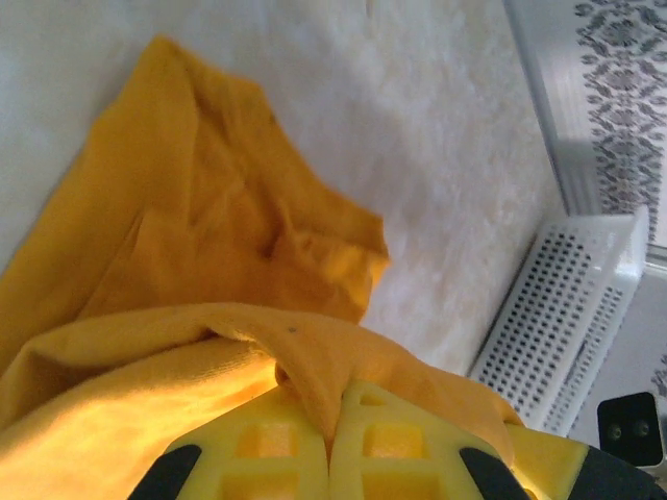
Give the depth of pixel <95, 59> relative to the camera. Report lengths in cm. Depth: 15.6 cm.
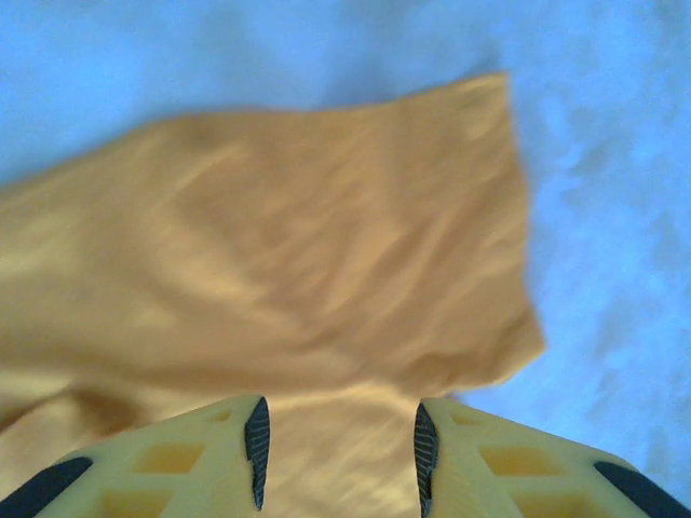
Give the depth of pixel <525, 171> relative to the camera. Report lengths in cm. Depth: 23.6 cm.
